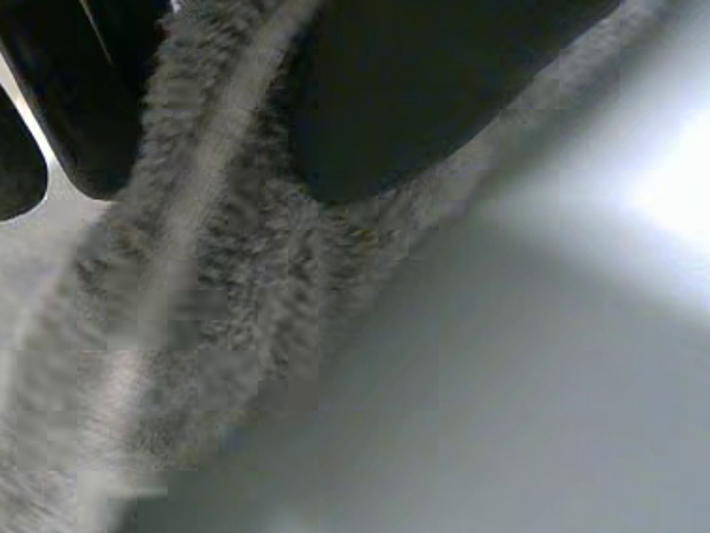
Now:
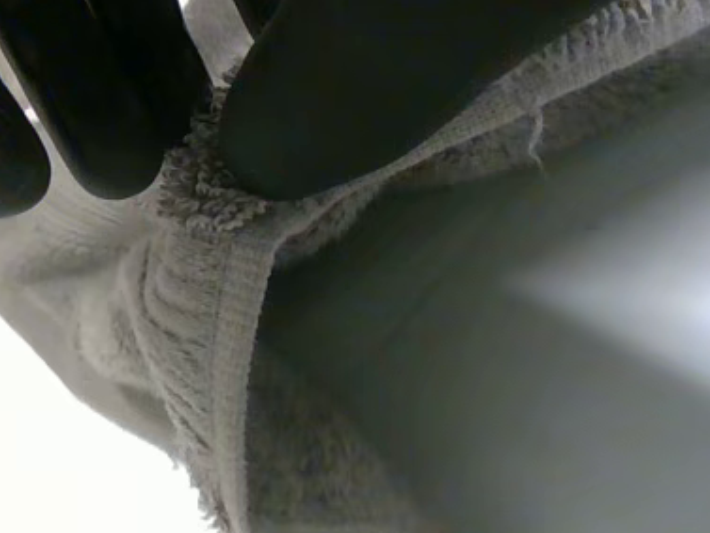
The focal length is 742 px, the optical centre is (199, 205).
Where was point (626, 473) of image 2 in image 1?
out of view
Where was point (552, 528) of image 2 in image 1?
out of view
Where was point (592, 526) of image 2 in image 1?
out of view
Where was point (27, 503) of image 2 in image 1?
out of view
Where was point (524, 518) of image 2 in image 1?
out of view
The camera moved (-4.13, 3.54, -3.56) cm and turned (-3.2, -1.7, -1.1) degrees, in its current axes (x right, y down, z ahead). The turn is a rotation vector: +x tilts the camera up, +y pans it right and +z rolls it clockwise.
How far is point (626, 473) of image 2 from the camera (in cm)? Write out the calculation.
In image 1: out of view, so can't triangulate
Estimated depth ≈ 13.1 cm
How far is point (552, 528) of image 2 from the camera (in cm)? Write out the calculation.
In image 1: out of view, so can't triangulate
Estimated depth ≈ 13.4 cm
